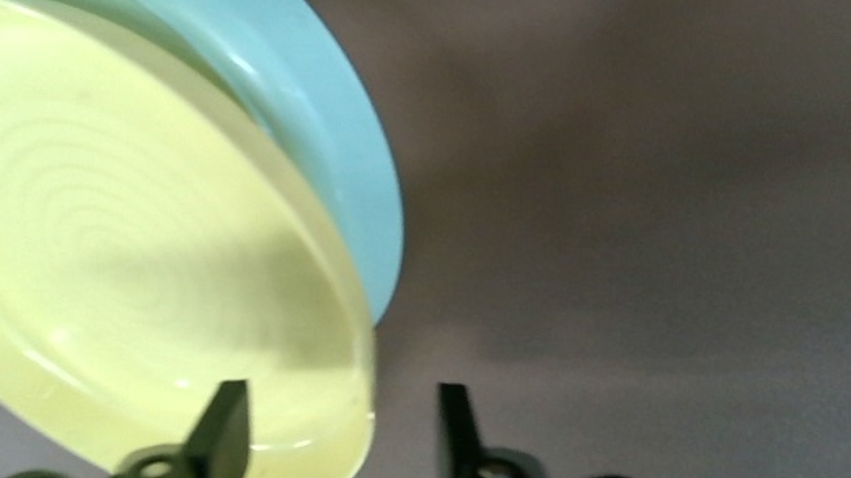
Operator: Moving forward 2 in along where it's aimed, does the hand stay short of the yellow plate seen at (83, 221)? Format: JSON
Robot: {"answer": false}
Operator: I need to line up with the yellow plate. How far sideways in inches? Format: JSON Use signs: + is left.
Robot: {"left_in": 3.2}
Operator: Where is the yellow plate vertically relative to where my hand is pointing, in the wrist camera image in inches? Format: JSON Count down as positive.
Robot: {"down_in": -1.8}
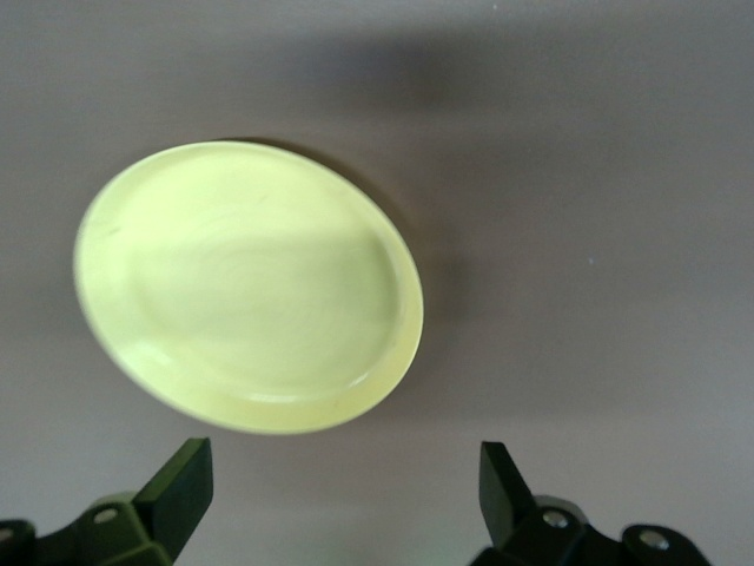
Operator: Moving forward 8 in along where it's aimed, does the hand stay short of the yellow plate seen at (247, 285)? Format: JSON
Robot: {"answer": false}
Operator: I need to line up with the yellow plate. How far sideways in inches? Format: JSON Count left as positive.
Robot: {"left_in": 2.5}
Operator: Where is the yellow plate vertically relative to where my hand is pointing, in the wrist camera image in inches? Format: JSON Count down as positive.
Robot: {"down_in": -1.9}
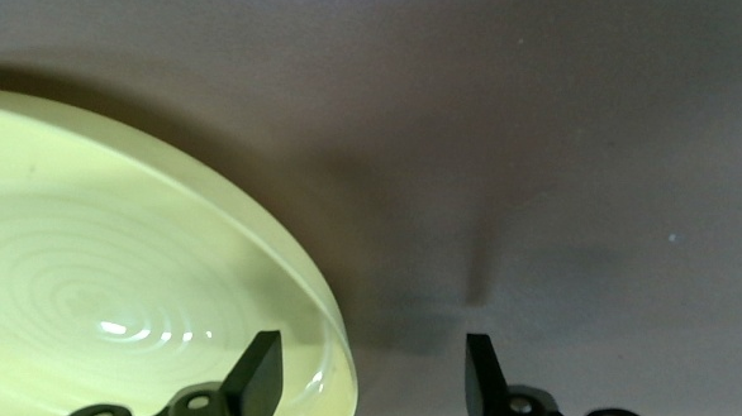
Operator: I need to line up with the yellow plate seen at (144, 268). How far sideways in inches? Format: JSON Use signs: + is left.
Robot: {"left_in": 2.7}
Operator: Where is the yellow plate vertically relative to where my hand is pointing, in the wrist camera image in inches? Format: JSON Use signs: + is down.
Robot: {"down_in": -1.4}
